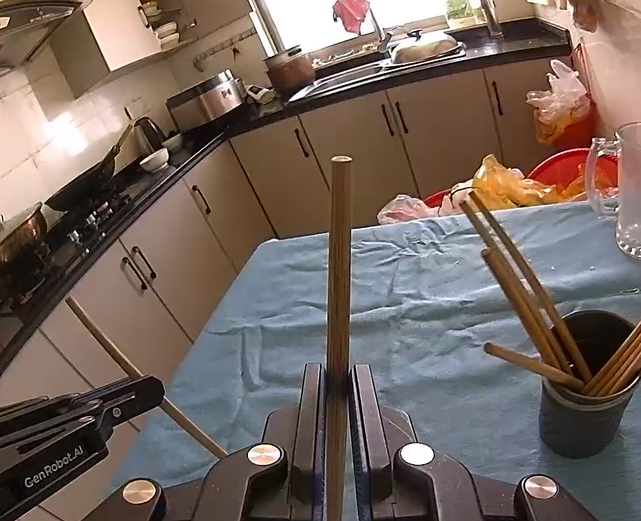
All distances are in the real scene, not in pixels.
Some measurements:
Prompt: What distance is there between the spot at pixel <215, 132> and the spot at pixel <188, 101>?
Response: It comes to 19 centimeters.

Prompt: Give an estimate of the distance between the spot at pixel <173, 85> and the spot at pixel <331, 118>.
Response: It comes to 120 centimeters.

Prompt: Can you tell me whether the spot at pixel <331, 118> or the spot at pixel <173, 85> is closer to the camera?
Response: The spot at pixel <331, 118>.

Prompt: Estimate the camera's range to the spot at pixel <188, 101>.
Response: I'd estimate 158 centimeters.

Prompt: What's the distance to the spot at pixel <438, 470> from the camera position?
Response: 7 centimeters, roughly.

